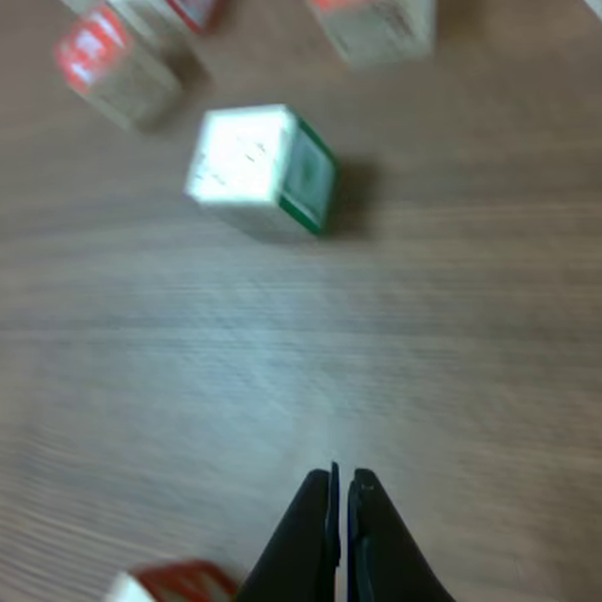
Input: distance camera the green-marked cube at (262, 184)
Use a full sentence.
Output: The range from the camera to the green-marked cube at (262, 184) is 0.161 m.
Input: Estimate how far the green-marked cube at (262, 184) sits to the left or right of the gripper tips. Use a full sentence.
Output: Taken left-right from the claw, the green-marked cube at (262, 184) is located 0.023 m left.
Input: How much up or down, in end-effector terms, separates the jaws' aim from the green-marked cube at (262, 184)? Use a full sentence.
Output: Measured in the wrist cam image, the green-marked cube at (262, 184)'s vertical distance from the end effector's aim line is 0.032 m up.
